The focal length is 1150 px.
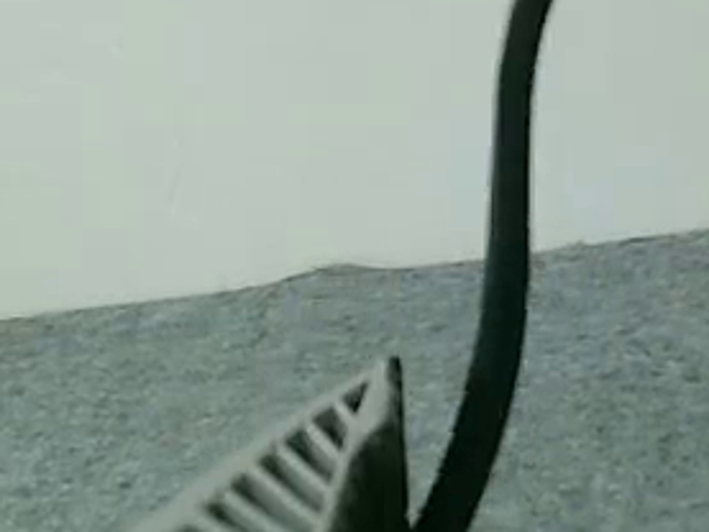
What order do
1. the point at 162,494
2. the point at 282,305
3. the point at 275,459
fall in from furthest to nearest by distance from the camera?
1. the point at 282,305
2. the point at 162,494
3. the point at 275,459

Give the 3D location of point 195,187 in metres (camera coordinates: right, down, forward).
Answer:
(-0.066, -0.033, 0.500)

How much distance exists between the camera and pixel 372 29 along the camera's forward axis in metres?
0.46

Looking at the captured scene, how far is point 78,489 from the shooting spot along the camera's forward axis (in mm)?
410

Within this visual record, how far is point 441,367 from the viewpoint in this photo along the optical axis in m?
0.43

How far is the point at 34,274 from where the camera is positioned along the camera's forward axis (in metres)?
0.53

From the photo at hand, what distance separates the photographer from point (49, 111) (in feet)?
1.60

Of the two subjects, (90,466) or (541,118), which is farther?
(541,118)

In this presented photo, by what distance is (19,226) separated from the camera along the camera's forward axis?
20.35 inches

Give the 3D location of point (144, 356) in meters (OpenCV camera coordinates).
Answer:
(-0.081, 0.035, 0.477)

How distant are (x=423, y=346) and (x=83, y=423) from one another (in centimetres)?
12.6

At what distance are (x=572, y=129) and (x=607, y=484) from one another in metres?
0.17

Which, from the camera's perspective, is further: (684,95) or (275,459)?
(684,95)

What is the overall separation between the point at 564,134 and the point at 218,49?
14.4cm

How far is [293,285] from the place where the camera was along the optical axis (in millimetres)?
505

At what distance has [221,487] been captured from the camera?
0.10 metres

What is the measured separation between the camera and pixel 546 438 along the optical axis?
15.20 inches

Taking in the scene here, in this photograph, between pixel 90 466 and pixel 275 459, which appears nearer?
pixel 275 459

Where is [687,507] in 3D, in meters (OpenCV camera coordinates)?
(0.101, 0.074, 0.347)

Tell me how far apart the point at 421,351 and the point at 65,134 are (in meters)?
0.17

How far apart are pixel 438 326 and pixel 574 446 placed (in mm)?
93

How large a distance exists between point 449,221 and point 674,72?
11.5 cm

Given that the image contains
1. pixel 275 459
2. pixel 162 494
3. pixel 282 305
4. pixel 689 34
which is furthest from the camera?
pixel 282 305
